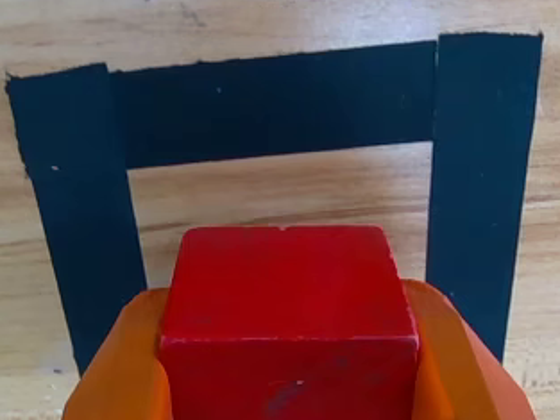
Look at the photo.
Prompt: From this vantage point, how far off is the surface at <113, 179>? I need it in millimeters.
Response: 144

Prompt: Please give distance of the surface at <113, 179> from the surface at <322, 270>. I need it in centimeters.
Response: 5.0

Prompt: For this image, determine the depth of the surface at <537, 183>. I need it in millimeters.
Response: 150

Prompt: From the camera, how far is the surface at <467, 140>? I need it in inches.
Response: 5.7

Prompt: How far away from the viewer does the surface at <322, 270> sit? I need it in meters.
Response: 0.122

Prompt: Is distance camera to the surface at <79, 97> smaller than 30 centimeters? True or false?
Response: True.

